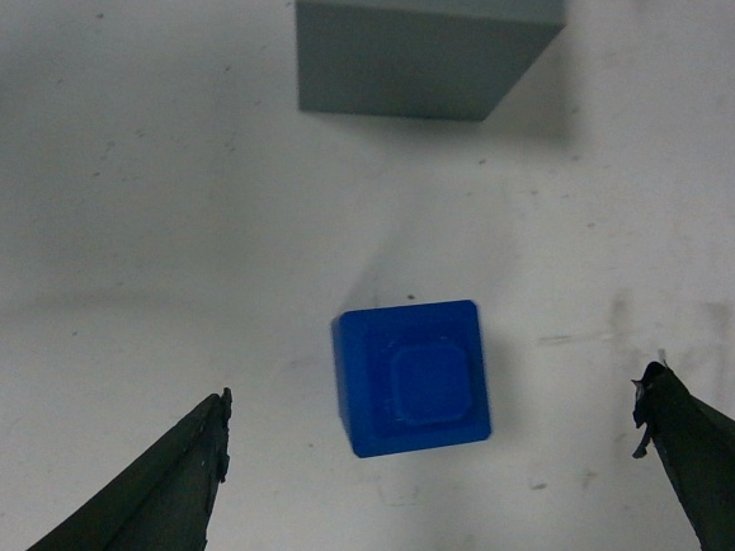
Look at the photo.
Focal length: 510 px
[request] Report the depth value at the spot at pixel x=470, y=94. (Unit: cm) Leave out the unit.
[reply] 22
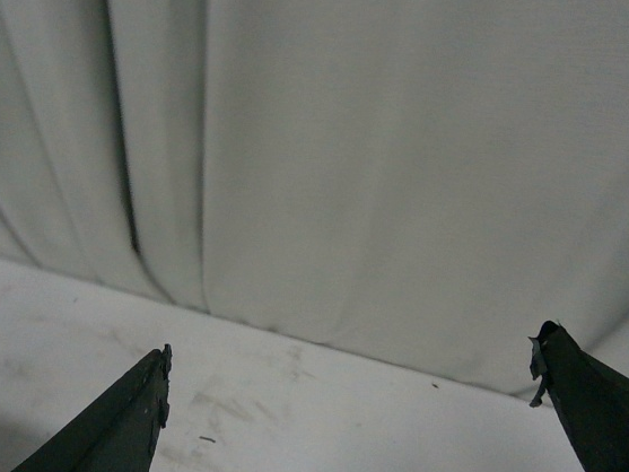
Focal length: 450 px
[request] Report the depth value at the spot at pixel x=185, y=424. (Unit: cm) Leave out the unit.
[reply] 39
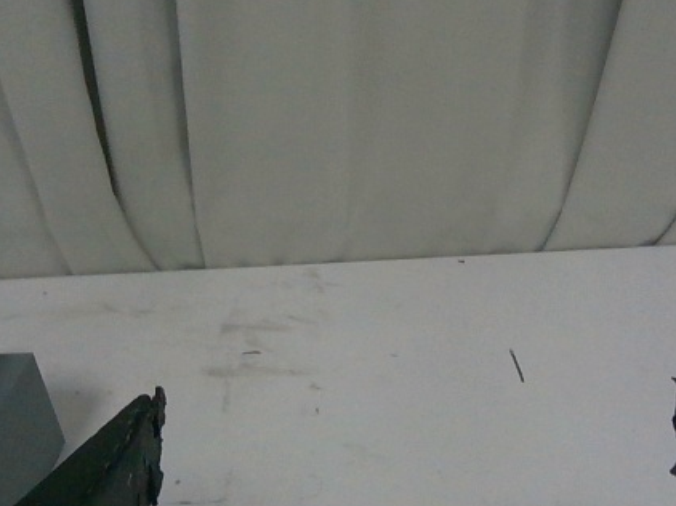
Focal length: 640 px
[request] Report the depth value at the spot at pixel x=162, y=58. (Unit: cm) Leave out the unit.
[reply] 49
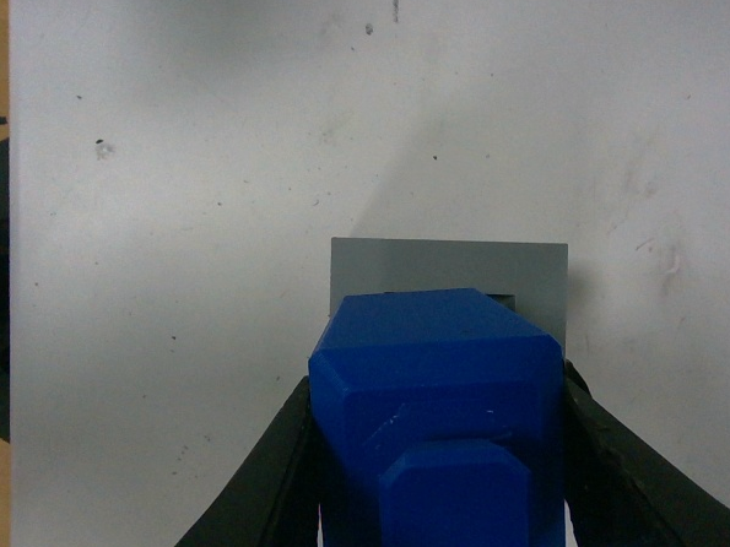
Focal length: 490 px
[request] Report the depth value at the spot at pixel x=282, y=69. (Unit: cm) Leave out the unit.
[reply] 26
